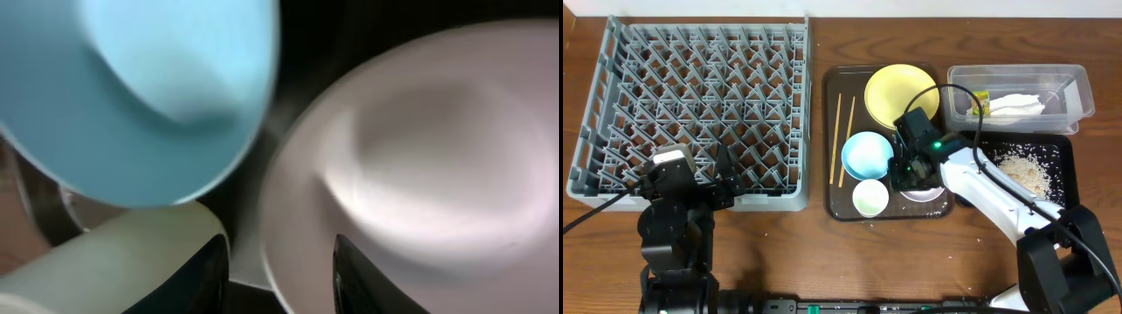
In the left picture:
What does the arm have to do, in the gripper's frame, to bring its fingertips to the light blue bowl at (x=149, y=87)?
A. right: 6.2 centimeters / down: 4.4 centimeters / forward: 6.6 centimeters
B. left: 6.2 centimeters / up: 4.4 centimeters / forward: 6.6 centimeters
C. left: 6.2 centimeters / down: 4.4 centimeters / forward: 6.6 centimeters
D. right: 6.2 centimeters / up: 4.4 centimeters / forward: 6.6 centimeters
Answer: B.
